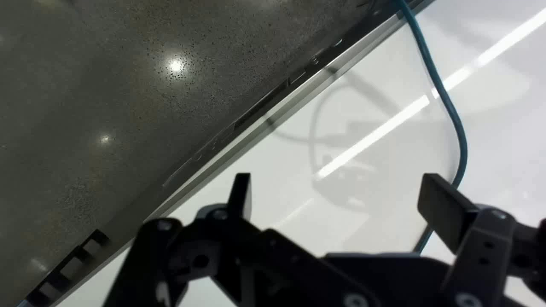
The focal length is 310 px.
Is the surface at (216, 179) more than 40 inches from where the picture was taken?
No.
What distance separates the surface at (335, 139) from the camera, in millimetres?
425 millimetres.
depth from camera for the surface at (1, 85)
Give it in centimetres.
132.0 centimetres.
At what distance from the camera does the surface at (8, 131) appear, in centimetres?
139.8 centimetres.
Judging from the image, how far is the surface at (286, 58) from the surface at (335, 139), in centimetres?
84.7 centimetres.
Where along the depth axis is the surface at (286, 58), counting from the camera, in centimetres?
119.6 centimetres.
